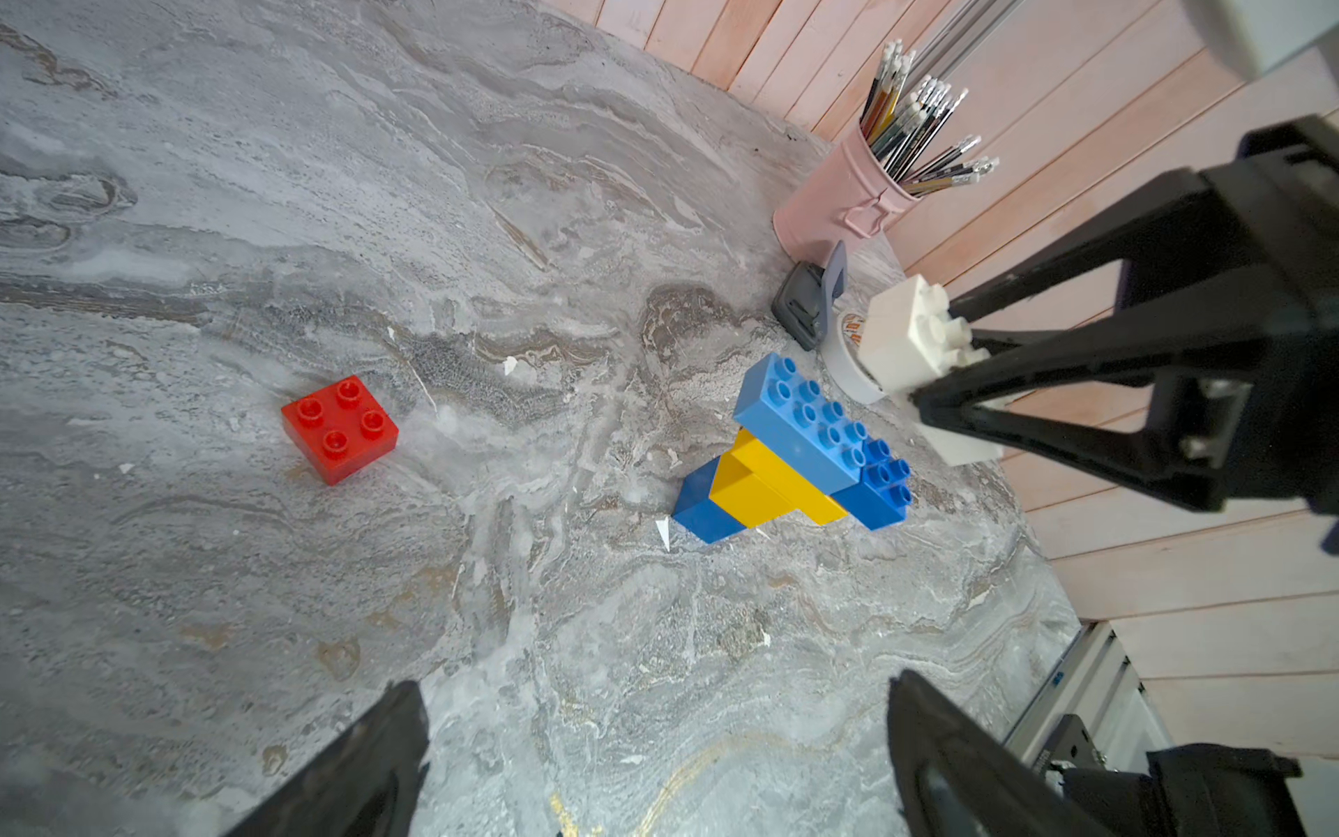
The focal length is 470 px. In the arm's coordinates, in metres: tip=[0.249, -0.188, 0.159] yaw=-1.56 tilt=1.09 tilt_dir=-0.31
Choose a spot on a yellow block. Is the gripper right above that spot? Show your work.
Yellow block: at (750, 451)
Going straight down, the gripper lands at: (484, 709)
Gap right in the image ≈ 0.085 m
Gap up in the image ≈ 0.099 m
Image right, in the arm's axes = (cos(yaw), sin(yaw)) = (cos(-1.56), sin(-1.56)) = (0.011, -1.000)
Image up, in the arm's axes = (-sin(yaw), cos(yaw)) = (1.000, 0.011)
Move = gap right × image right + gap up × image up = 0.085 × (0.011, -1.000) + 0.099 × (1.000, 0.011) = (0.100, -0.084) m
Target = tip + move = (0.249, -0.188) + (0.100, -0.084) = (0.349, -0.272) m
Distance to move = √(0.100² + (-0.084)²) = 0.131 m
Lined up (within 0.02 m)? 0.131 ≥ 0.02, so no
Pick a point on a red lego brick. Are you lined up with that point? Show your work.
Red lego brick: at (341, 428)
Going straight down, the gripper lands at: (484, 709)
Gap right in the image ≈ -0.082 m
Gap up in the image ≈ 0.097 m
Image right, in the arm's axes = (cos(yaw), sin(yaw)) = (cos(-1.56), sin(-1.56)) = (0.011, -1.000)
Image up, in the arm's axes = (-sin(yaw), cos(yaw)) = (1.000, 0.011)
Move = gap right × image right + gap up × image up = -0.082 × (0.011, -1.000) + 0.097 × (1.000, 0.011) = (0.096, 0.083) m
Target = tip + move = (0.249, -0.188) + (0.096, 0.083) = (0.345, -0.105) m
Distance to move = √(0.096² + 0.083²) = 0.127 m
Lined up (within 0.02 m)? 0.127 ≥ 0.02, so no
